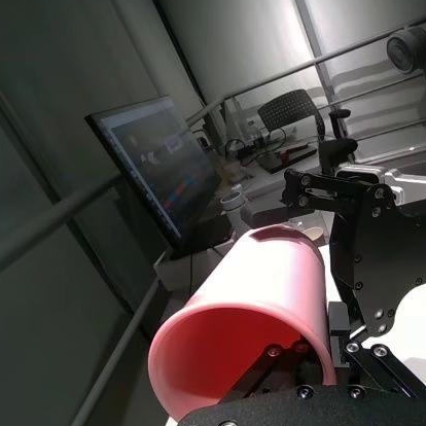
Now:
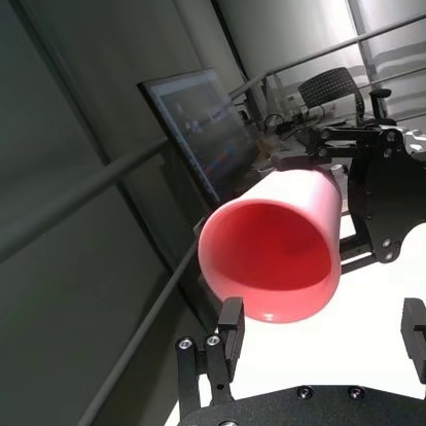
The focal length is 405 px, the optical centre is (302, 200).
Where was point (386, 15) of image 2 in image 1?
[341, 38]
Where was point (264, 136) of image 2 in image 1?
[226, 162]
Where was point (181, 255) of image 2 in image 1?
[141, 294]
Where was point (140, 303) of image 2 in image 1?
[96, 350]
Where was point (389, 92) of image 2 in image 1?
[348, 112]
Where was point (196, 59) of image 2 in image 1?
[149, 82]
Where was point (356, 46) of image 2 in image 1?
[313, 68]
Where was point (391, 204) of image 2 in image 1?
[382, 268]
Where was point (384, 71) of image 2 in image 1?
[342, 92]
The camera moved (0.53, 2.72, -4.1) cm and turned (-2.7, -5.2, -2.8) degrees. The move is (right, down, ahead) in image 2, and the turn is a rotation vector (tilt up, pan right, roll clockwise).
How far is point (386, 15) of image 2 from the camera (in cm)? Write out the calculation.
In image 1: (341, 38)
Lens distortion: small
Without the rotation = (341, 38) rotated by (2.7, 5.2, 2.8) degrees = (388, 16)
Shift in x = 388 - 386 = 2 px, too small to triangulate
Estimated depth: about 298.7 cm
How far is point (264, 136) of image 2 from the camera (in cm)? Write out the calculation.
In image 1: (226, 162)
Lens distortion: small
Without the rotation = (226, 162) rotated by (2.7, 5.2, 2.8) degrees = (266, 140)
Shift in y = 140 - 136 = 4 px, too small to triangulate
Estimated depth: about 196.8 cm
